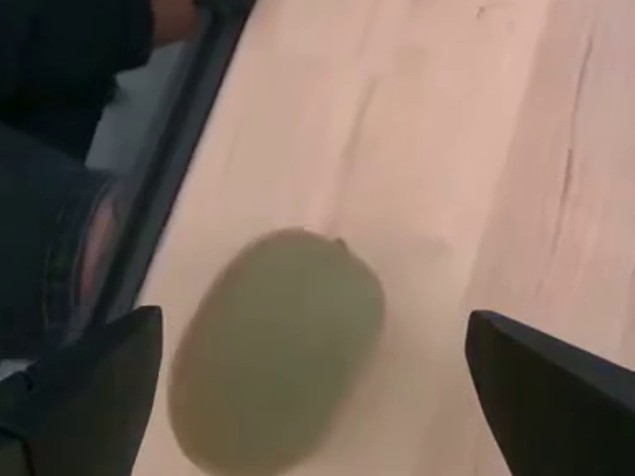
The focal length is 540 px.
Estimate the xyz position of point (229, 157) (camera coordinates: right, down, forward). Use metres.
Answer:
(-0.032, -0.029, 0.191)

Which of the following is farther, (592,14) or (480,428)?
(592,14)

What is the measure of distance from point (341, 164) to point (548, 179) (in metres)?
0.07

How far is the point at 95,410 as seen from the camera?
73 millimetres

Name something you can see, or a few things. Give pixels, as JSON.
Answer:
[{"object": "olive-green oval fruit", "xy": [275, 354]}]

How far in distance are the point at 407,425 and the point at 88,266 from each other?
0.407ft

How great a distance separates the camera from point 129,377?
8.5 cm

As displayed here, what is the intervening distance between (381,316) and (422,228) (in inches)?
1.27

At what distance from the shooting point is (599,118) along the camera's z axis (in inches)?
7.25

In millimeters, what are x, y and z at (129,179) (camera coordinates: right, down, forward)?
(-69, -21, 191)

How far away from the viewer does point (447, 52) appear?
19.3cm

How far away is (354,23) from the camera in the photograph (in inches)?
7.81

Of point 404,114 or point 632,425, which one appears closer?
point 632,425

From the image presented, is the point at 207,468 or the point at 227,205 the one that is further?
the point at 227,205

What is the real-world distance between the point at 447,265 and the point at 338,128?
2.38 inches

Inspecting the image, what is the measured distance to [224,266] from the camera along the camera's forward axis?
0.18 metres

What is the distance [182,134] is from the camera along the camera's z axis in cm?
19.3

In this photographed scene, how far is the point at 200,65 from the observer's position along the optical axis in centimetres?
19.7
